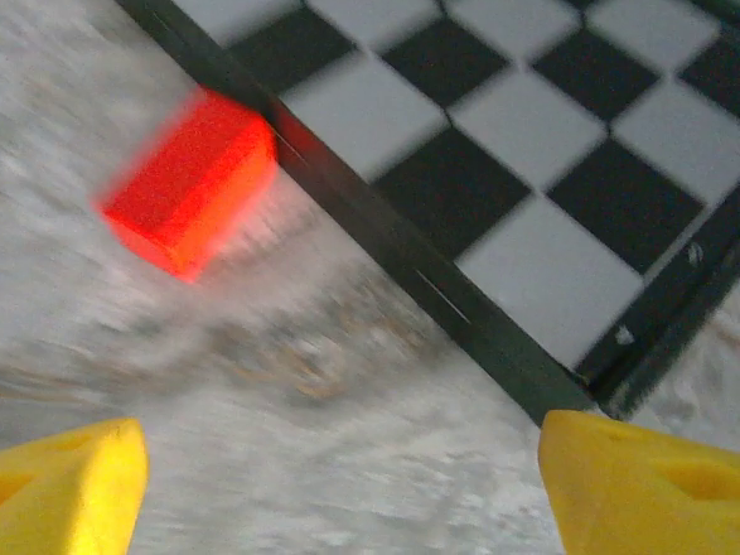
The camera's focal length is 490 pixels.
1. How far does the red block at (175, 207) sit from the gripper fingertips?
9.9 cm.
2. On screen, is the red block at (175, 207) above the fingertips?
Yes.
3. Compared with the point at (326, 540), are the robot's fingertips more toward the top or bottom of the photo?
Top.
